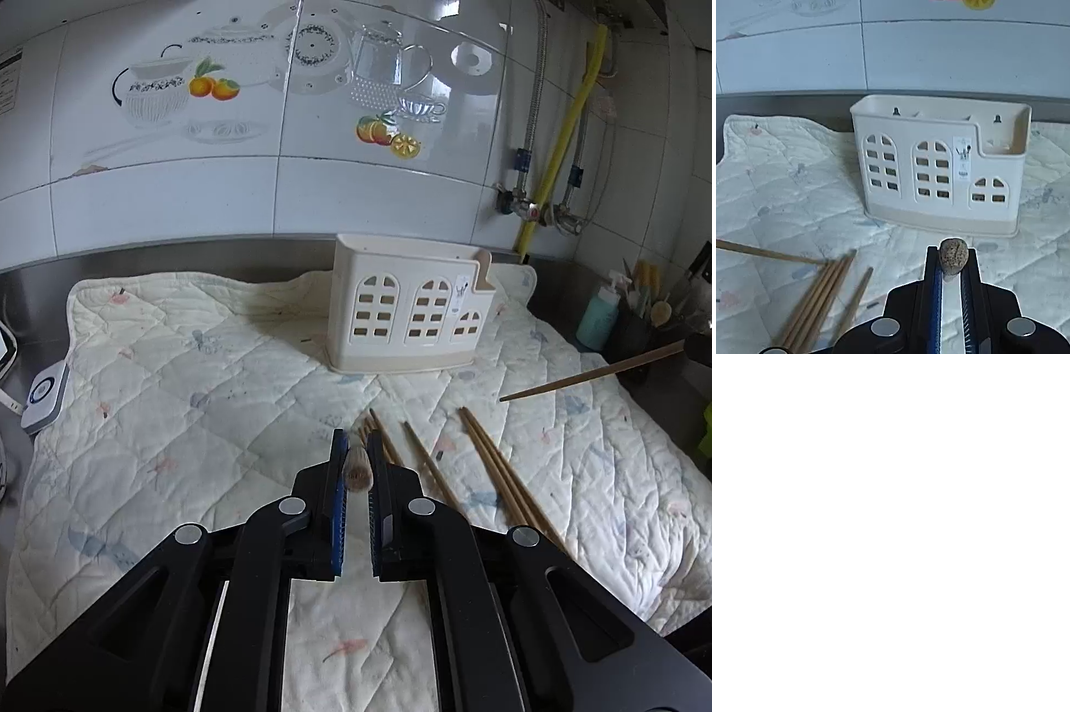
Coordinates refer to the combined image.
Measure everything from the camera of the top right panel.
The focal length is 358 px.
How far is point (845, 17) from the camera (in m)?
0.50
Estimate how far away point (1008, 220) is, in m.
0.40
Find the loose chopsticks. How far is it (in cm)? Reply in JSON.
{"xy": [820, 297], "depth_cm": 32.5}
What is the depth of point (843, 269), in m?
0.36
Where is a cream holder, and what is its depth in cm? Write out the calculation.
Position in the image: (942, 169)
Edge pixels: (859, 160), (1022, 170)
Size in the image = √((1022 − 859)² + (170 − 160)²) = 163 px
Real size ≈ 18.7 cm
Distance from the camera = focal length × real size / size in the image = 358 × 18.7 / 163 = 41.1 cm
